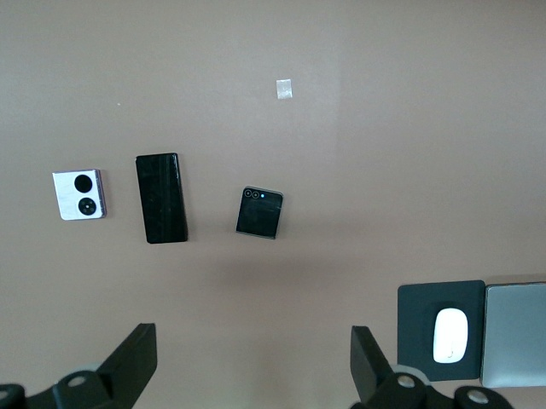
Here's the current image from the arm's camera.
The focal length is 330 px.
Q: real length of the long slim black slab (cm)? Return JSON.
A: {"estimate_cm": 15.4}
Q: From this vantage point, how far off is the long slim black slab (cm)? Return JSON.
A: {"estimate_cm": 57.2}
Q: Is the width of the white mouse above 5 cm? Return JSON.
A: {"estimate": true}
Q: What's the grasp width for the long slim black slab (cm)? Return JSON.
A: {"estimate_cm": 7.5}
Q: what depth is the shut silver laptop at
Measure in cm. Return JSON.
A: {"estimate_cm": 61.2}
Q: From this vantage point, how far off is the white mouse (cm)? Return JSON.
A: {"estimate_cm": 61.1}
